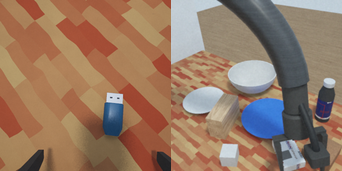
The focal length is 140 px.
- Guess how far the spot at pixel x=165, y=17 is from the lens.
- Its depth is about 15.0 cm.
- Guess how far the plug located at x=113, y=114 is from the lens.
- Its depth is about 12.1 cm.
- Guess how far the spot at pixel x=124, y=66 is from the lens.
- Its depth is about 14.0 cm.
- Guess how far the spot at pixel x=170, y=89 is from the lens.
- Its depth is about 13.2 cm.
